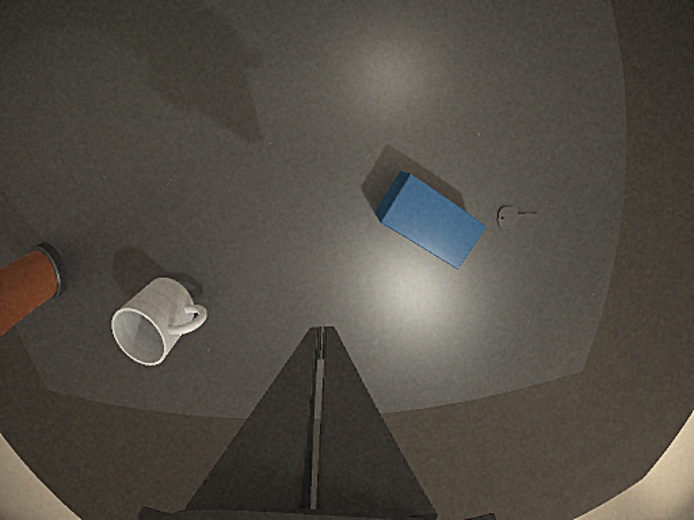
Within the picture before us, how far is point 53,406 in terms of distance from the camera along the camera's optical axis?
137.1 cm

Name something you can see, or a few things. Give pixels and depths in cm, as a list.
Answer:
- key (511, 217): 33.9 cm
- block (429, 220): 29.0 cm
- mug (164, 313): 30.1 cm

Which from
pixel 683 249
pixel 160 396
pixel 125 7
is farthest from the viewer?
pixel 683 249

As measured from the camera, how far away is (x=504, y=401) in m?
1.366

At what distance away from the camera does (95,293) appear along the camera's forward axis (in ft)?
1.169

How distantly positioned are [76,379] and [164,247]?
397 millimetres

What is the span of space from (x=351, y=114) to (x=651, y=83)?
1.709 metres

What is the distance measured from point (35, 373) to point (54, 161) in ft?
7.032

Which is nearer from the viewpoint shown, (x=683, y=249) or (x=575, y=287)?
(x=575, y=287)

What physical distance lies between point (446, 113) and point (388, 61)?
0.083 m

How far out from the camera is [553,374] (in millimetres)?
438

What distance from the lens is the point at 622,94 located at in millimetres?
282

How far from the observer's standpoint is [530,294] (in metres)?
0.380

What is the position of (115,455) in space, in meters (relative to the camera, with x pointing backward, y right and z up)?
(-1.515, -1.666, -1.412)

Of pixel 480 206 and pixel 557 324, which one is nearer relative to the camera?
pixel 480 206

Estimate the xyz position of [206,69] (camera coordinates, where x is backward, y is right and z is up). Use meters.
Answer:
(-0.273, -0.152, 0.206)

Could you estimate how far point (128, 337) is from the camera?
30.5cm

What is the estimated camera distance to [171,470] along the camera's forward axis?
1.531 meters
